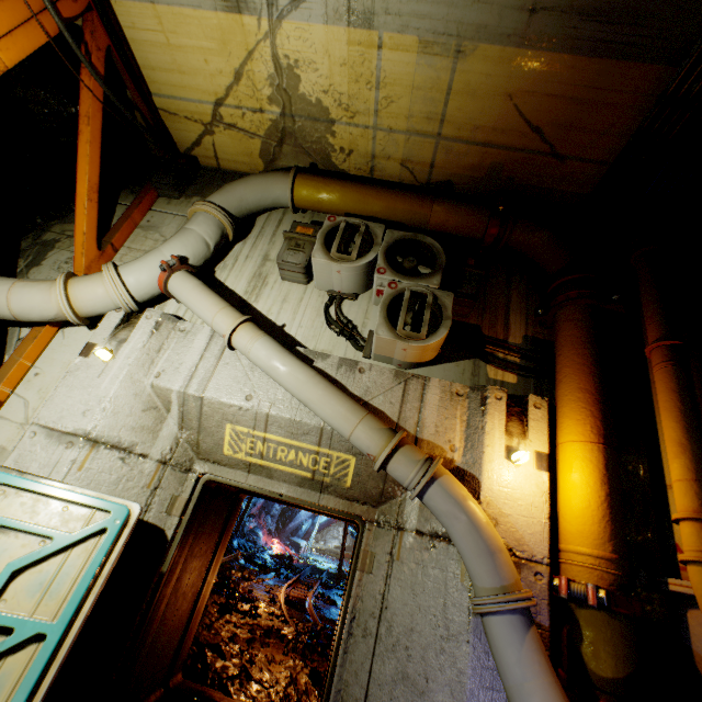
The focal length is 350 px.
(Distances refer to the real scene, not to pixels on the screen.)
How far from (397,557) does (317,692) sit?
3.43 m

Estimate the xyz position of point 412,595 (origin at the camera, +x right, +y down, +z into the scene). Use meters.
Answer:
(0.56, 2.22, 3.19)

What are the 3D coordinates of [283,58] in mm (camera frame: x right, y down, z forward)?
(-838, -3631, 4359)

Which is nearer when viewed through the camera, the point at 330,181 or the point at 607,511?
the point at 607,511

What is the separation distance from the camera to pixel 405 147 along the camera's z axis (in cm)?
494

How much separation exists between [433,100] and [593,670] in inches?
227

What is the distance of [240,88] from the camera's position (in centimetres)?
480

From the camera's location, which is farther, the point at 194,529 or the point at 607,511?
the point at 194,529

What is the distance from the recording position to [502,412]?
3.65 meters

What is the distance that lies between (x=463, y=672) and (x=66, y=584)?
10.5 feet

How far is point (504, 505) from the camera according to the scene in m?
3.24

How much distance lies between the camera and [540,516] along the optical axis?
320 centimetres

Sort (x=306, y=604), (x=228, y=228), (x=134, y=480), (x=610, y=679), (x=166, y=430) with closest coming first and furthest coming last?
(x=610, y=679) → (x=134, y=480) → (x=166, y=430) → (x=228, y=228) → (x=306, y=604)

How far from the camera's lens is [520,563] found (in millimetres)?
3023

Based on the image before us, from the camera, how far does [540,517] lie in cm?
319

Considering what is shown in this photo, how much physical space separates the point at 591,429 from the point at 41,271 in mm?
7192

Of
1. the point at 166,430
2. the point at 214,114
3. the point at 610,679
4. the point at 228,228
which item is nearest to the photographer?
the point at 610,679

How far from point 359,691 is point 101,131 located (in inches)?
269

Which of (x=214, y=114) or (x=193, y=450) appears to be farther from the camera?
(x=214, y=114)

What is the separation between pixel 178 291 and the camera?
13.8 ft

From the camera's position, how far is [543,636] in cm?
279

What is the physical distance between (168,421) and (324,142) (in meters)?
4.39

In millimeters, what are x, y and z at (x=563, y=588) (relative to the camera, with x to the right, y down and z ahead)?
(1646, 1842, 2723)
